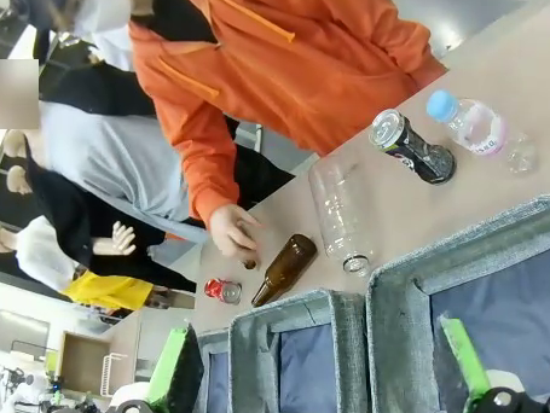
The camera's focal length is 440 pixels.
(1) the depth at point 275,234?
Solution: 0.98 meters
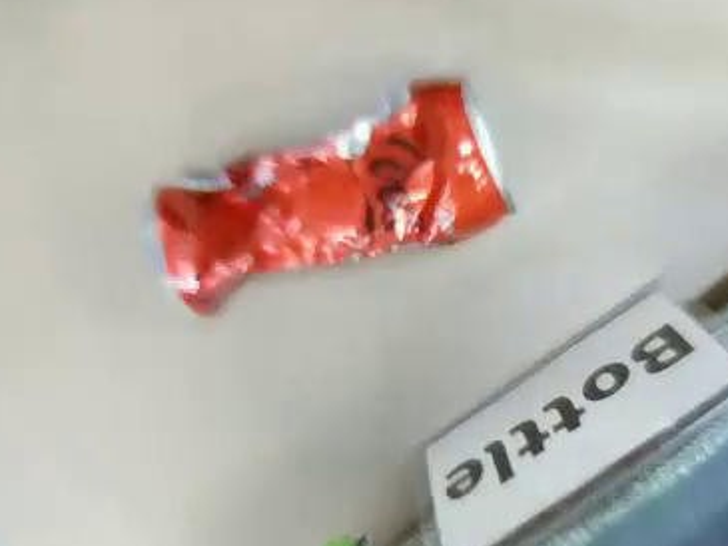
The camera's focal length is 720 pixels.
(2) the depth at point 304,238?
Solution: 0.25 meters
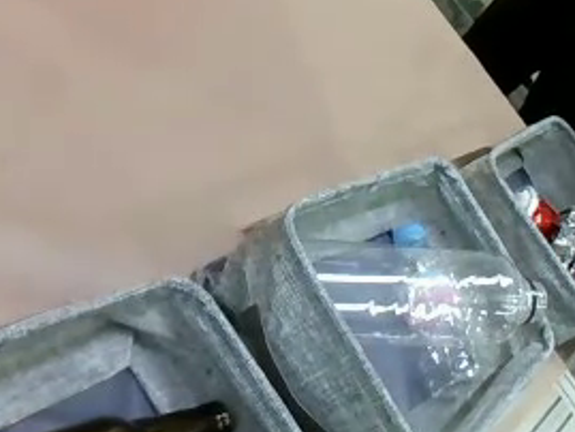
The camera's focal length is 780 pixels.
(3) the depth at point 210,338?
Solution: 0.49 meters
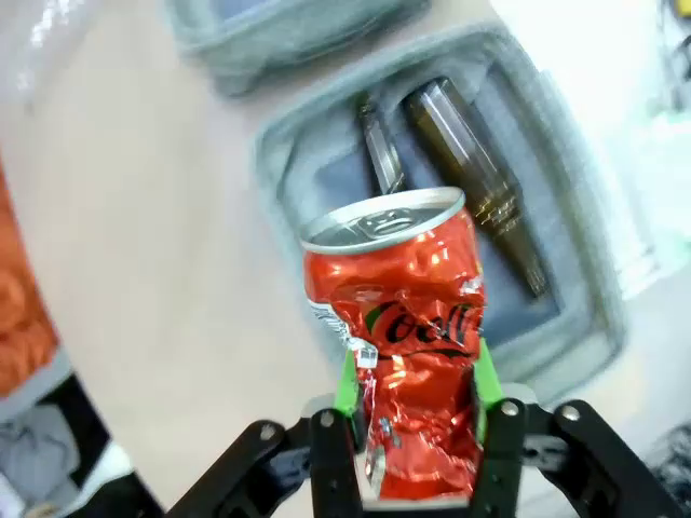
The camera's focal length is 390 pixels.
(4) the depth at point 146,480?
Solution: 0.40 meters
